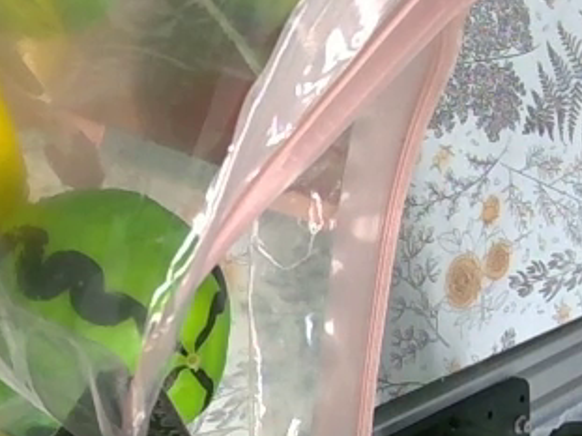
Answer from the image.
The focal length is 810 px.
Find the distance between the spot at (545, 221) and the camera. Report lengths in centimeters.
~66.1cm

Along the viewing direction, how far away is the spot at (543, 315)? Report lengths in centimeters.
~67.1cm

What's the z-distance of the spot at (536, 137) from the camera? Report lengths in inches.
~25.3in

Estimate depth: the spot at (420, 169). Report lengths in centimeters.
~55.8cm

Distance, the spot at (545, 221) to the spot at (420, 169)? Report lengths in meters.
~0.154m

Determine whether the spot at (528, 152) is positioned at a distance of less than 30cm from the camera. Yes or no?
No

